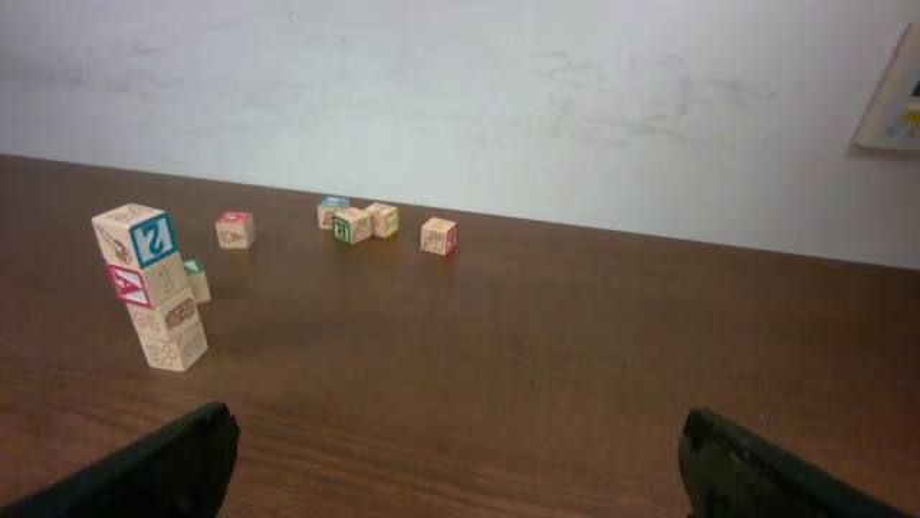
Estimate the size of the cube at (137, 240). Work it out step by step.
Actual size ≈ 4.3 cm
Edge pixels: (125, 204), (146, 266)
Apparent size = √((146 - 125)² + (266 - 204)²) = 65 px
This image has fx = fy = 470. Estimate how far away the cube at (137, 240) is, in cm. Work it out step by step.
Depth = focal length · actual size / apparent size = 470 · 4.3 / 65 = 31.1 cm
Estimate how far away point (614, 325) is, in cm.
42.9
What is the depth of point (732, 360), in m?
0.396
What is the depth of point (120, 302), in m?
0.411
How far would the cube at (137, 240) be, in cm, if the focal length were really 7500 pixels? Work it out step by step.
Depth = focal length · actual size / apparent size = 7500 · 4.3 / 65 = 496.2 cm
